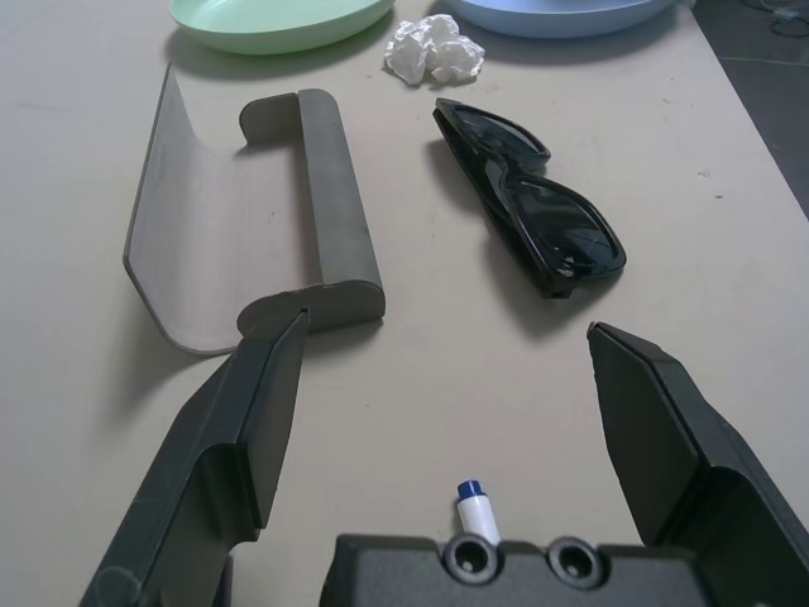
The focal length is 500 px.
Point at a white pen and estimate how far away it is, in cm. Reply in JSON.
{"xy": [473, 511], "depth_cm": 15.3}
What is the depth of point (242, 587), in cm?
14.7
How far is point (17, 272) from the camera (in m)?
0.244
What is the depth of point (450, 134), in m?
0.270
